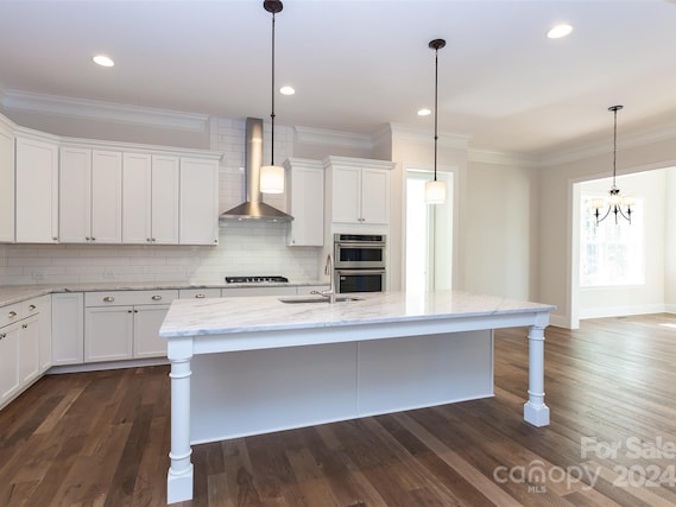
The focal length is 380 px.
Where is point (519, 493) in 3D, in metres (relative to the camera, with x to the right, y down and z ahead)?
(0.98, 1.30, 2.07)

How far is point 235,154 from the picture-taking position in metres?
4.81

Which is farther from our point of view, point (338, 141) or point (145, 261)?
point (338, 141)

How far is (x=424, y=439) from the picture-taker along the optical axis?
104 inches

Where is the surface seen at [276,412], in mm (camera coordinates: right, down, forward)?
(-446, 1140, 2673)

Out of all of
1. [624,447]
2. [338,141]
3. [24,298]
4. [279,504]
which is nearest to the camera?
[279,504]

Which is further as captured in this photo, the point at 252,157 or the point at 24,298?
the point at 252,157

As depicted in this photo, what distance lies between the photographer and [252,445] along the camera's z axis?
2478mm

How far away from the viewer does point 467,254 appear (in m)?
6.36

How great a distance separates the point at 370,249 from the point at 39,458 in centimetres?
367

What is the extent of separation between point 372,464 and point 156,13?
3.32m

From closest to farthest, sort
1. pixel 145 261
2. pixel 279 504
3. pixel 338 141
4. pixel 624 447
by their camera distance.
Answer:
pixel 279 504
pixel 624 447
pixel 145 261
pixel 338 141

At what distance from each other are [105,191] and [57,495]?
305 centimetres

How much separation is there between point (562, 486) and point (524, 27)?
3.03m

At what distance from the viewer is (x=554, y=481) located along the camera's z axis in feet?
7.18

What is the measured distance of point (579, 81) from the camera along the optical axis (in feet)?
12.3

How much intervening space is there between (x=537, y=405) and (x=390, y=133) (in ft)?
11.7

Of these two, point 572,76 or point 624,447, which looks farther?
point 572,76

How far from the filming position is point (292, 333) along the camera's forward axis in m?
2.12

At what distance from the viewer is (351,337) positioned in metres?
2.27

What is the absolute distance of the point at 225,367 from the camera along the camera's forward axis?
250 cm

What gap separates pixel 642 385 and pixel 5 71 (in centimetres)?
672

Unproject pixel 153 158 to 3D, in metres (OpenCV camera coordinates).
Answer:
(-2.09, -1.08, 4.18)
